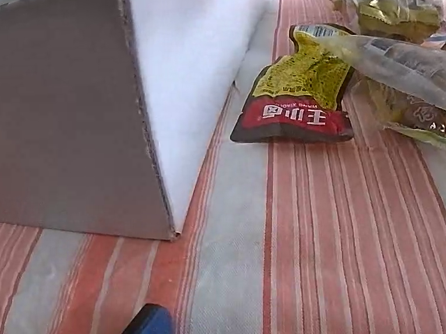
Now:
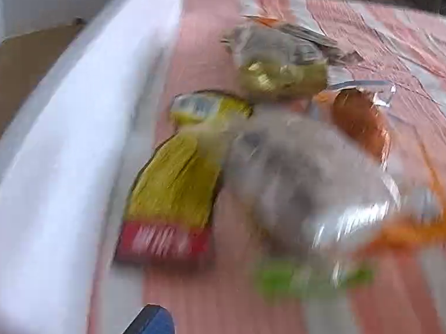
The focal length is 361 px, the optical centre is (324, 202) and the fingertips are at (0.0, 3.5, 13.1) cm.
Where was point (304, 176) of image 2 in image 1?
[441, 67]
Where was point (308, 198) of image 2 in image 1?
out of view
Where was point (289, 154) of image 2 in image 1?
[423, 54]
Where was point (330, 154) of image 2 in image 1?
out of view
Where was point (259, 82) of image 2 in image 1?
[378, 15]
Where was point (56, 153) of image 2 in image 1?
out of view
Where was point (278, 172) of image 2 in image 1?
[414, 65]
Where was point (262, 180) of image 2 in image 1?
[400, 67]
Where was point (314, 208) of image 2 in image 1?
out of view
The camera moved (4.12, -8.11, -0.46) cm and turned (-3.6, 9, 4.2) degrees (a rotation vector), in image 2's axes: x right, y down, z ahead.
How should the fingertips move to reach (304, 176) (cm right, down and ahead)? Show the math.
Match in image 1: (441, 67)
Lens distortion: too large to triangulate
Depth by eye ≈ 20.2 cm
Right of the camera = (x - centre x) · depth / focal length = (304 - 324) · 20.2 / 361 = -1.1 cm
Down from the camera = (y - centre y) · depth / focal length = (176 - 202) · 20.2 / 361 = -1.5 cm
From the fingertips = (right, down, depth) - fingertips = (-1.1, -1.5, 20.2) - (0.0, 3.5, 13.1) = (-1.1, -5.0, 7.1) cm
If I closed now, would that point be between the fingertips? no
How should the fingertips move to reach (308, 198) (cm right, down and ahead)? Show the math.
Match in image 1: out of view, so can't triangulate
Depth by eye ≈ 19.1 cm
Right of the camera = (x - centre x) · depth / focal length = (308 - 324) · 19.1 / 361 = -0.8 cm
Down from the camera = (y - centre y) · depth / focal length = (198 - 202) · 19.1 / 361 = -0.2 cm
From the fingertips = (right, down, depth) - fingertips = (-0.8, -0.2, 19.1) - (0.0, 3.5, 13.1) = (-0.8, -3.7, 6.0) cm
If I closed now, would that point be between the fingertips? no
